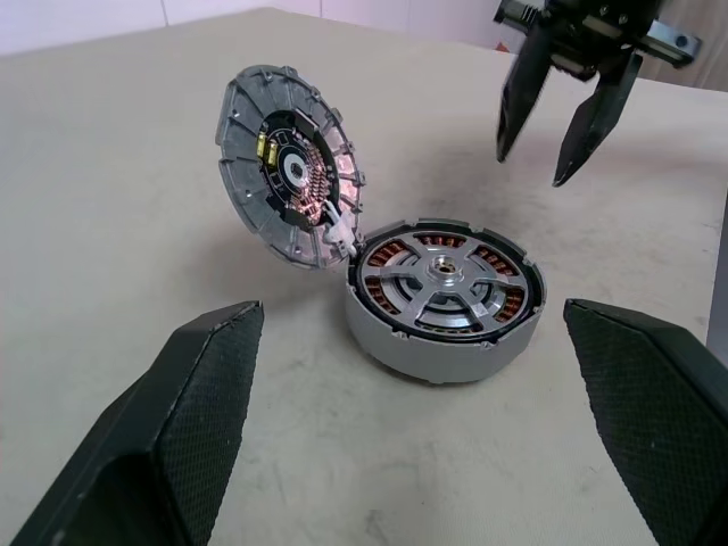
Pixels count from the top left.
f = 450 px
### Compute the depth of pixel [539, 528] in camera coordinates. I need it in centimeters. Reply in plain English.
Pixel [539, 528] appears at a camera distance of 12.7 cm.

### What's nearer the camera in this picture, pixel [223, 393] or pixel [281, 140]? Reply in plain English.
Of pixel [281, 140] and pixel [223, 393], the one nearer the lens is pixel [223, 393].

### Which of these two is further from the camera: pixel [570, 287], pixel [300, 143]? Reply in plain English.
Of the two, pixel [570, 287] and pixel [300, 143], the farther is pixel [570, 287].

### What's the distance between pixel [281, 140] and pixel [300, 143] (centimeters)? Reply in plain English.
In the real scene, pixel [281, 140] and pixel [300, 143] are separated by 1.1 cm, point to point.

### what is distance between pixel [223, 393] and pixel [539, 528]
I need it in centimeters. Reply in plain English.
distance from pixel [223, 393] to pixel [539, 528] is roughly 10.4 cm

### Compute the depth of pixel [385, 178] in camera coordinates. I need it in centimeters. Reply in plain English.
The depth of pixel [385, 178] is 29.7 cm.

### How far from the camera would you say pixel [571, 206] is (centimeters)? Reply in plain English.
The depth of pixel [571, 206] is 27.6 cm.

